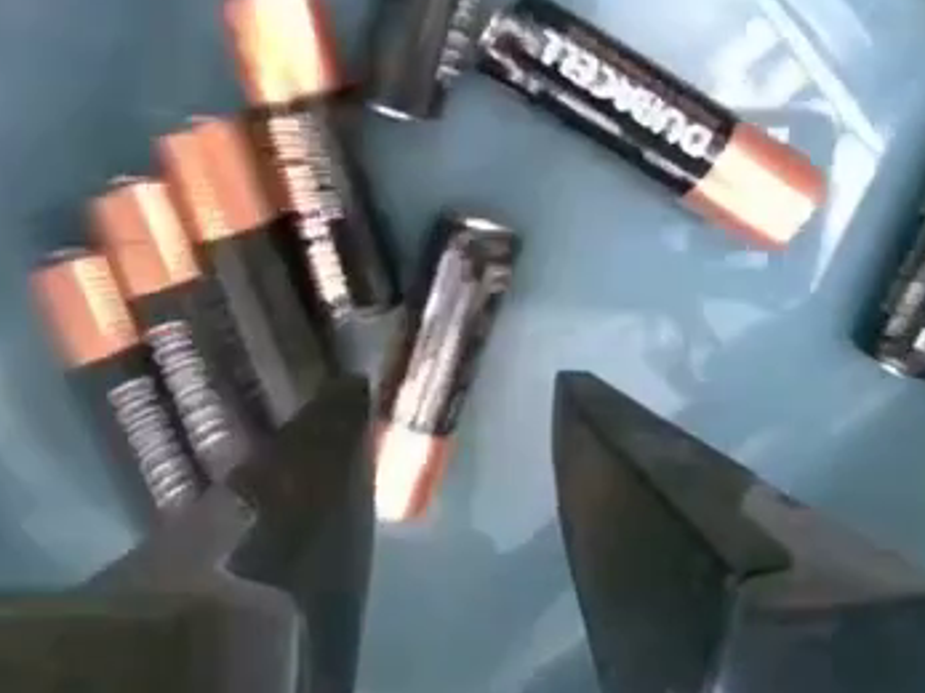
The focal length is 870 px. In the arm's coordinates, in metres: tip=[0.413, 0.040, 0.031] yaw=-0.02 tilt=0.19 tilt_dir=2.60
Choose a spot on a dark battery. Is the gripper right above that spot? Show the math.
Dark battery: pixel (465, 262)
Spot straight below the gripper: (466, 360)
Gap right in the image ≈ -0.001 m
Gap up in the image ≈ 0.015 m
Image right, in the arm's axes = (cos(yaw), sin(yaw)) = (cos(-0.02), sin(-0.02)) = (1.000, -0.020)
Image up, in the arm's axes = (-sin(yaw), cos(yaw)) = (0.020, 1.000)
Move = gap right × image right + gap up × image up = -0.001 × (1.000, -0.020) + 0.015 × (0.020, 1.000) = (-0.001, 0.015) m
Goal = tip + move = (0.413, 0.040) + (-0.001, 0.015) = (0.412, 0.055) m
Distance to move = √((-0.001)² + 0.015²) = 0.015 m
Lined up (within 0.02 m)? 0.015 < 0.02, so yes
